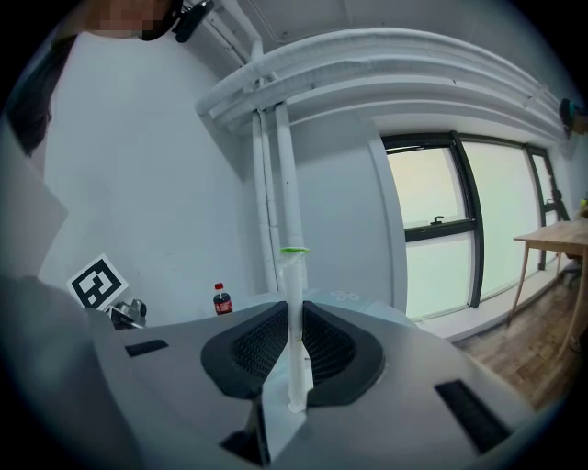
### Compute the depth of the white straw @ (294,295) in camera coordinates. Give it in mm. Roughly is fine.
105

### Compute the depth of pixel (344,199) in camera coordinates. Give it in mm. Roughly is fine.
848

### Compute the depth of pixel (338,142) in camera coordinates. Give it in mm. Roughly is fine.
846

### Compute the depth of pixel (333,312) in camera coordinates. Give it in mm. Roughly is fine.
86

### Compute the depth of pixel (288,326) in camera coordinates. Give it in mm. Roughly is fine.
103

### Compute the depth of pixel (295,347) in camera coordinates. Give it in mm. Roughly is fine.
102

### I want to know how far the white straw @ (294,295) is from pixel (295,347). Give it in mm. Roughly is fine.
51

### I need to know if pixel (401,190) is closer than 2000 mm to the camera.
Yes.

